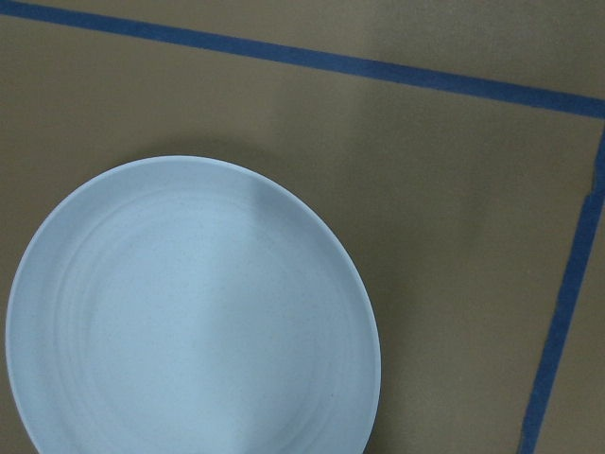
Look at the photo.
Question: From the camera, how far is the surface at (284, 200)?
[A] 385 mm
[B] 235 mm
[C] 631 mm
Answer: B

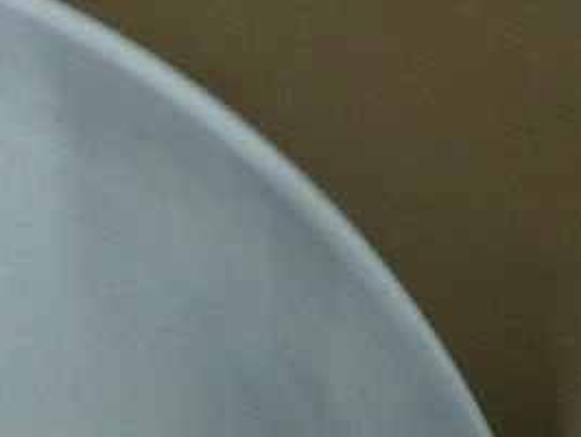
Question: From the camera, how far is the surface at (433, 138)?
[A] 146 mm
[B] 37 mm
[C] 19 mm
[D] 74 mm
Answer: A

